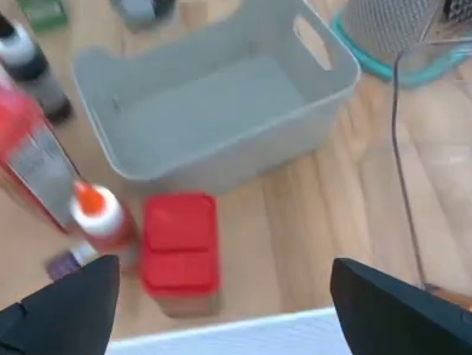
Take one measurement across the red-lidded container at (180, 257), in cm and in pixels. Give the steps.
True size ≈ 4.6 cm
Edge pixels: (142, 255), (218, 255)
Size in pixels = 218 - 142 = 76 px
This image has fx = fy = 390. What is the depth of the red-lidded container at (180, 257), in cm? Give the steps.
Depth = focal length × true size / size in pixels = 390 × 4.6 / 76 = 23.6 cm
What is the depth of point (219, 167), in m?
0.291
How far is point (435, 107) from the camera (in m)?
0.361
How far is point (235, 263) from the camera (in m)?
0.313
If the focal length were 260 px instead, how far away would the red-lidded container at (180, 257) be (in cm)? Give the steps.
Depth = focal length × true size / size in pixels = 260 × 4.6 / 76 = 15.7 cm
